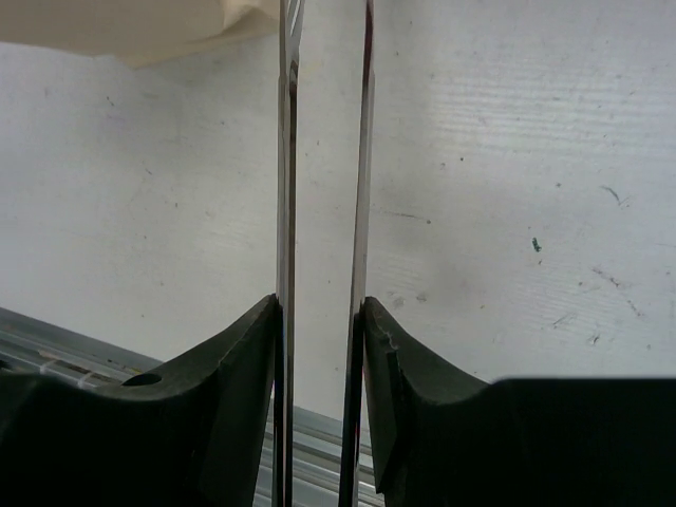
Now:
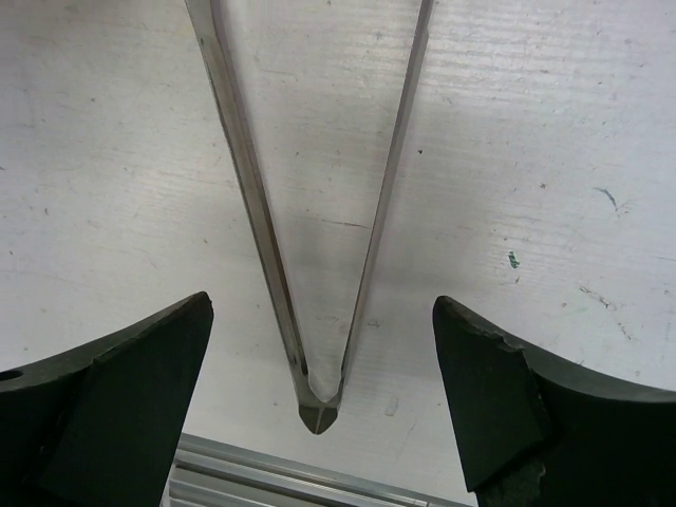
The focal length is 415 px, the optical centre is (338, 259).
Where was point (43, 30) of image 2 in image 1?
[196, 76]
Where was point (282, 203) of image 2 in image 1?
[354, 198]
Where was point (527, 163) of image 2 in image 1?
[545, 167]
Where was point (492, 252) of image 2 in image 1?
[518, 238]
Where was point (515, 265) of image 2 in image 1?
[538, 249]
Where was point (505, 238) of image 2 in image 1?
[529, 226]
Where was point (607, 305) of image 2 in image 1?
[618, 285]
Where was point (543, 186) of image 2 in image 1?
[558, 185]
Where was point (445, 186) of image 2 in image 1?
[480, 185]
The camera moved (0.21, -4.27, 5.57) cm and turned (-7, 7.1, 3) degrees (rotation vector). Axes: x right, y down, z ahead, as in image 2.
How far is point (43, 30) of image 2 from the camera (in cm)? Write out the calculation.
In image 1: (196, 76)
Lens distortion: small
Without the rotation = (196, 76) rotated by (7, -7.1, -3) degrees = (111, 9)
Shift in x = 111 − 43 = 68 px
Pixels from centre = 111 − 338 = -227 px
Depth = (focal length × move right − pixels from centre × move ahead) / shift = (415 × 0.21 − (-227) × 5.57) / 68 = (87.15 − (-1264.39)) / 68 = 1351.54 / 68 = 19.9 cm
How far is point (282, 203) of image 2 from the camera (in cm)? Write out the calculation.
In image 1: (354, 198)
Lens distortion: small
Without the rotation = (354, 198) rotated by (7, -7.1, -3) degrees = (298, 145)
Shift in y = 145 − 203 = -58 px
Pixels from centre = 145 − 259 = -114 px
Depth = (focal length × move down − pixels from centre × move ahead) / shift = (415 × (-4.27) − (-114) × 5.57) / (-58) = (-1772.05 − (-634.98)) / (-58) = -1137.07 / (-58) = 19.6 cm
